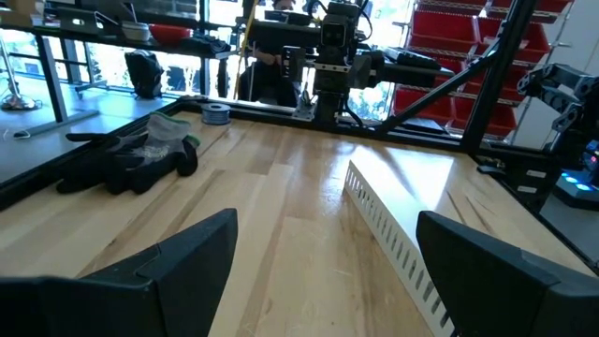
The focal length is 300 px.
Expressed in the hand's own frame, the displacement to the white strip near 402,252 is ninety-nine millimetres to the right, one hundred forty millimetres down and one hundred eighty-four millimetres forward.
